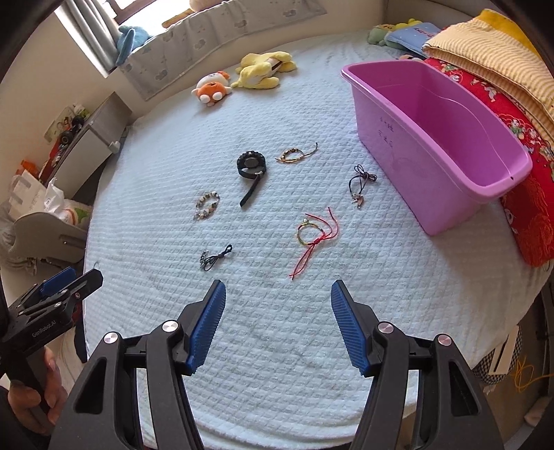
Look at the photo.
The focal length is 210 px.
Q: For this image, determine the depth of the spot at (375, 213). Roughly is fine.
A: About 37 centimeters from the camera.
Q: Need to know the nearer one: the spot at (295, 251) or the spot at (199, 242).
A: Pretty sure it's the spot at (295, 251).
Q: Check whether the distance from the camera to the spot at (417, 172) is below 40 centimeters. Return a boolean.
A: True
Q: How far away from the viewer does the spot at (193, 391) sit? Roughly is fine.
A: About 31 centimeters from the camera.
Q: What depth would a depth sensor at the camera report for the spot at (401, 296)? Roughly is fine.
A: About 30 centimeters from the camera.
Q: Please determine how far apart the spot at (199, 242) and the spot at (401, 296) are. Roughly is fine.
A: Best guess: 41 centimeters.
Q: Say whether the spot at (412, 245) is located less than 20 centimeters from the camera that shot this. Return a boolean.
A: False
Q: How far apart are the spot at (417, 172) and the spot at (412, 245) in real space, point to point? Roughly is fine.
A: My estimate is 13 centimeters.
